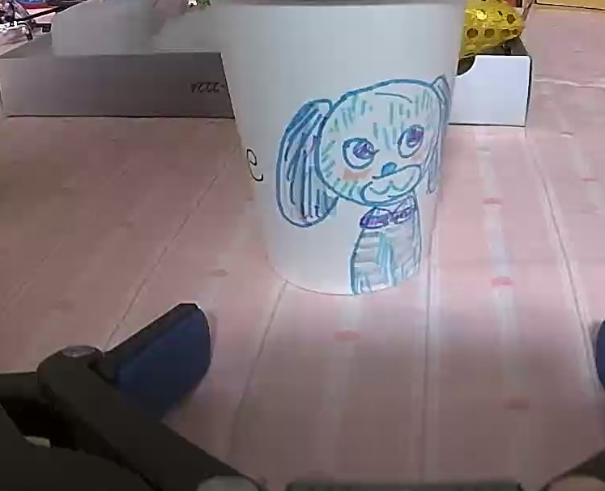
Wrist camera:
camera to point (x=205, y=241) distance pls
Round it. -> From where the picture was taken, point (x=205, y=241) is about 21cm away.
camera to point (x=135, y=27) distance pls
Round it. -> From where the picture was taken, point (x=135, y=27) is about 32cm away.
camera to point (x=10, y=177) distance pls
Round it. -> From where the picture was taken, point (x=10, y=177) is about 26cm away.
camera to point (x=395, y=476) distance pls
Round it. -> From where the picture was taken, point (x=395, y=476) is about 12cm away.
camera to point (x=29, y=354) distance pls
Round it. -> From where the picture was taken, point (x=29, y=354) is about 16cm away.
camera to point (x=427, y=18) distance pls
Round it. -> From where the picture was taken, point (x=427, y=18) is about 13cm away.
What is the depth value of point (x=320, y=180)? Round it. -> The depth of point (x=320, y=180) is 16cm.
